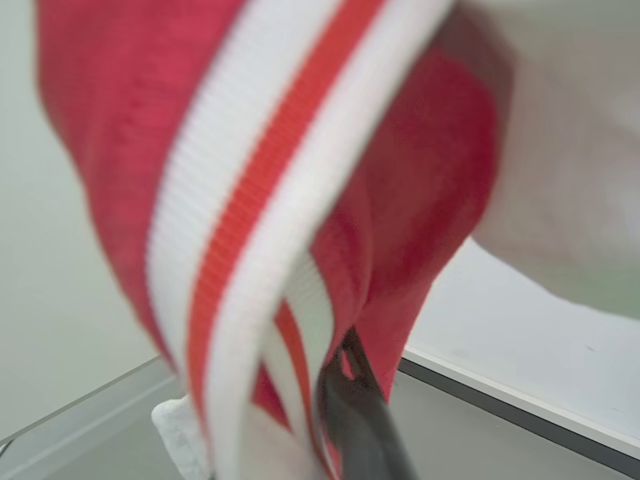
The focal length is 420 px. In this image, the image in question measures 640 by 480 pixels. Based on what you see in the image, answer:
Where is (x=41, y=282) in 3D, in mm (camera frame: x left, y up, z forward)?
(429, -65, 631)

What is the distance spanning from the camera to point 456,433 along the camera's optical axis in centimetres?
68.9

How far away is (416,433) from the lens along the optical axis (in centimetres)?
69.9

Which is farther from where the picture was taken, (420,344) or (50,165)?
(420,344)

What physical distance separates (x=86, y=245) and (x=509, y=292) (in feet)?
2.249

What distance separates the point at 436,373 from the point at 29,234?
0.738 m

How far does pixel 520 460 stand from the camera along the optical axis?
62.0cm

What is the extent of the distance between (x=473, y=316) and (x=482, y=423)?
0.640ft

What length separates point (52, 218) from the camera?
2.074 feet

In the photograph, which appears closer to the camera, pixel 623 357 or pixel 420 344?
pixel 623 357

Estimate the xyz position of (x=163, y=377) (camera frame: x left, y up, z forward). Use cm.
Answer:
(31.7, -27.5, 80.5)

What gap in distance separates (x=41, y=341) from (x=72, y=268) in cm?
12.6

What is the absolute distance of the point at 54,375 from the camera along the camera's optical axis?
65.6 centimetres

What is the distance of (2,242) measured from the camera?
23.08 inches

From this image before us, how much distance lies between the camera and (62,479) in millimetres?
655

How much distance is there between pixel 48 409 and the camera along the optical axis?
2.145 feet

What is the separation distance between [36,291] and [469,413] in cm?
75.9

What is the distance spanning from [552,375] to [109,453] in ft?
2.607

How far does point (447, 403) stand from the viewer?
758mm

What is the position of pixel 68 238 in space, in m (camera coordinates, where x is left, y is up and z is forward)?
(0.395, 0.002, 0.654)
